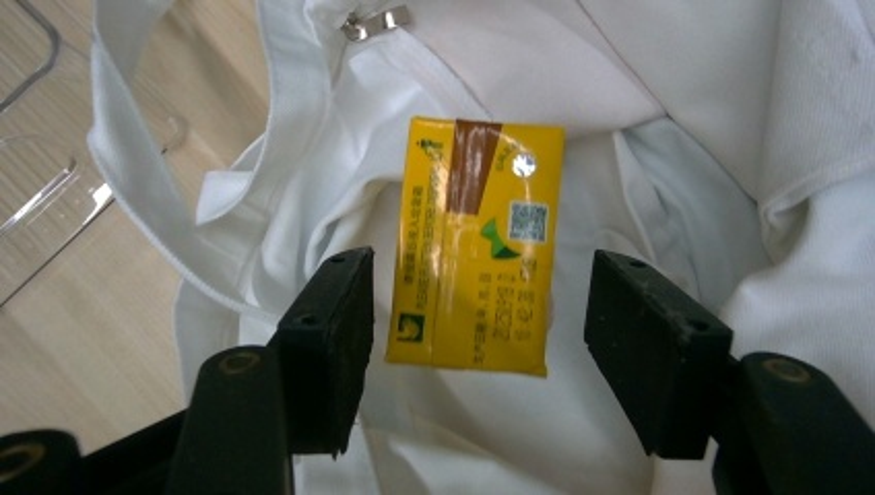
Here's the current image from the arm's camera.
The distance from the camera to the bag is 6.8 inches.
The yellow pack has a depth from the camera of 4.3 inches.
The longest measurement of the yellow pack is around 2.4 inches.
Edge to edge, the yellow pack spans 1.5 inches.
